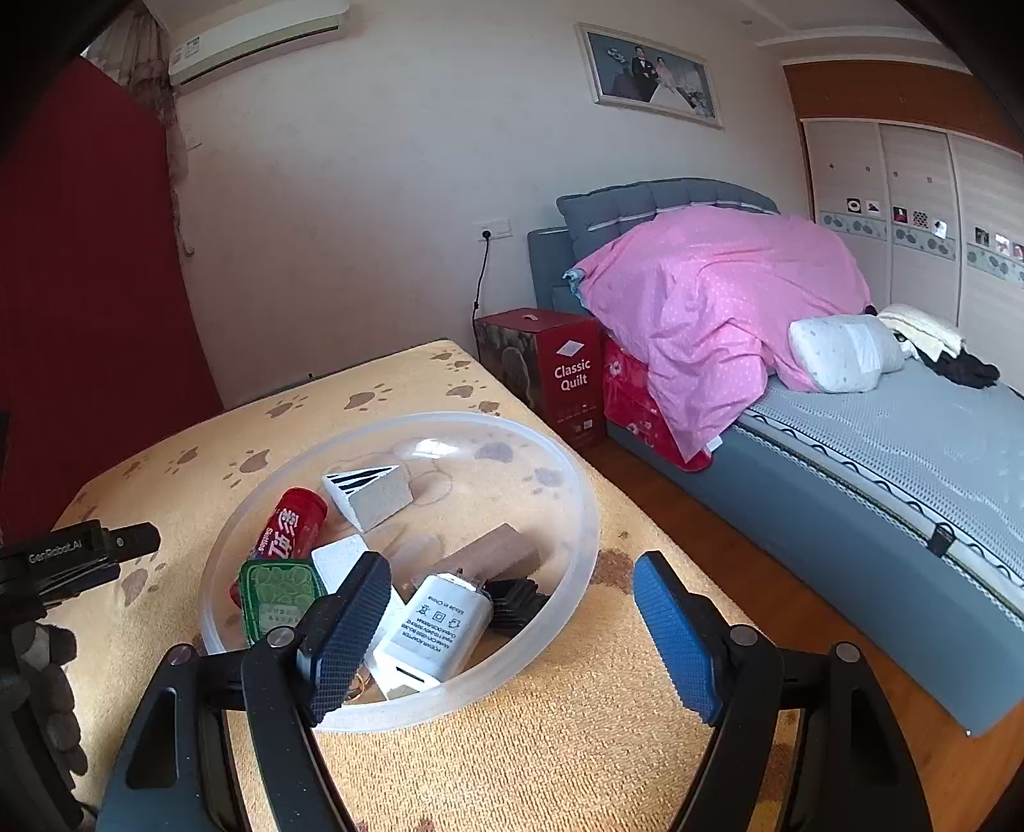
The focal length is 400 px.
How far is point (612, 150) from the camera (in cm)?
157.2
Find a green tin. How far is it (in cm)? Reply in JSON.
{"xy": [276, 599], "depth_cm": 14.8}
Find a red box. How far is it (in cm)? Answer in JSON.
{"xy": [551, 372], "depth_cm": 135.8}
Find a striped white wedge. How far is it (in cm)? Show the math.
Pixel: (372, 493)
Endpoints: (363, 468), (374, 527)
Size in pixels = sqrt((374 - 363)**2 + (527 - 468)**2) = 60 px
True size ~ 3.7 cm
Depth = focal length * true size / size in pixels = 400 * 3.7 / 60 = 24.7 cm
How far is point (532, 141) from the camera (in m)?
1.436
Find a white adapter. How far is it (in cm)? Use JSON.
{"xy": [432, 631], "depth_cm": 13.1}
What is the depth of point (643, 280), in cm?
114.7
